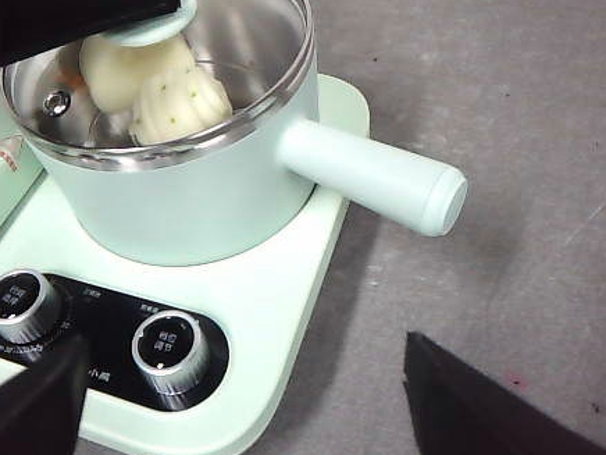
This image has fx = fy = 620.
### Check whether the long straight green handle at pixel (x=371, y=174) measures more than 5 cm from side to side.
nope

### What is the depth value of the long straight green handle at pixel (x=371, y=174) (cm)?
The long straight green handle at pixel (x=371, y=174) sits about 27.8 cm away.

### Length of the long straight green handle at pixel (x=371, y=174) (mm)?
About 86 mm, I think.

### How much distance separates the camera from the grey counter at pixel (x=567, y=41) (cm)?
Its depth is about 48.4 cm.

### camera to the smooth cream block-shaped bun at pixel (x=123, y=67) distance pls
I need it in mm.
Estimated at 347 mm.

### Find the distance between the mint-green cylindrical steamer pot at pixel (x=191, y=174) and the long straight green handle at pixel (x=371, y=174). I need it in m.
Straight line: 0.081 m.

